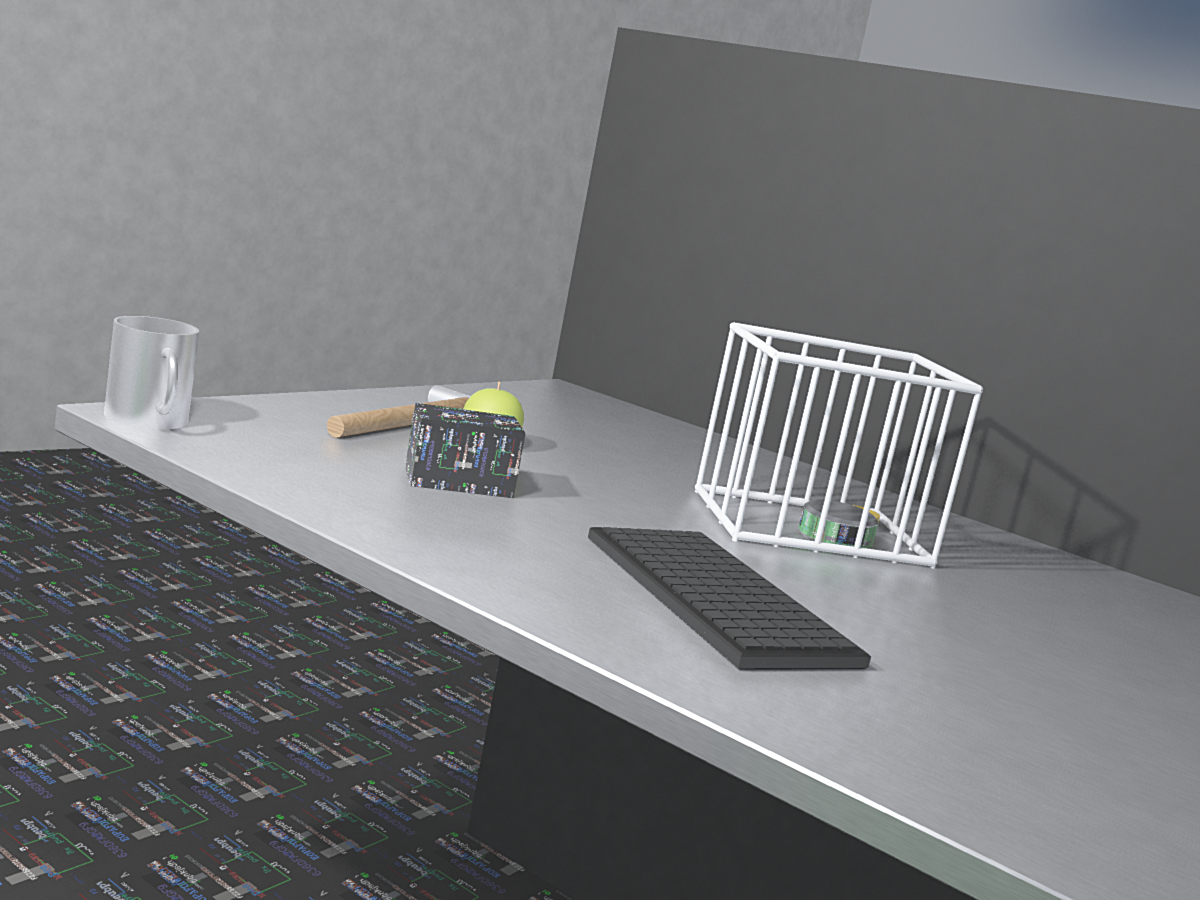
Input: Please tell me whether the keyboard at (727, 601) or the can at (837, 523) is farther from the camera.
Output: The can.
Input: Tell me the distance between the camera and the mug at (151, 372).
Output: About 1.38 m.
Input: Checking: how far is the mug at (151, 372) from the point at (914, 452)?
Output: About 0.86 m.
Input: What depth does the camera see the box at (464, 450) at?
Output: About 1.38 m.
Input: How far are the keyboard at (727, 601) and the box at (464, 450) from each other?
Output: About 0.36 m.
